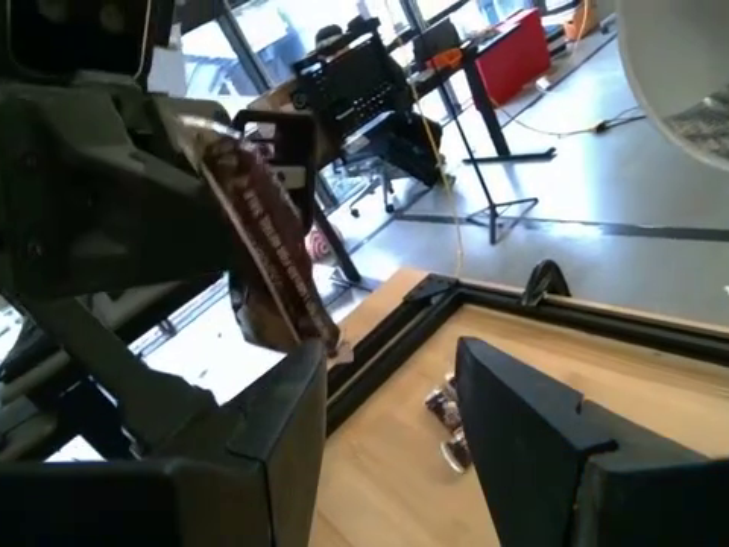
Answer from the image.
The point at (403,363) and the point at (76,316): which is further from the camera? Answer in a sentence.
My answer is the point at (403,363).
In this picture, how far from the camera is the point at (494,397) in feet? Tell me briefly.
Around 0.3 feet.
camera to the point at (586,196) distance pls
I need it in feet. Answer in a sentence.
I'd estimate 8.4 feet.
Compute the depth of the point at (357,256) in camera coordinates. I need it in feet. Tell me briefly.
Estimated at 11.0 feet.
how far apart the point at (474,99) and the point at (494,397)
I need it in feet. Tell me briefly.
About 11.0 feet.
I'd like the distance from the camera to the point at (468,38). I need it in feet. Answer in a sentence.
It's about 9.3 feet away.
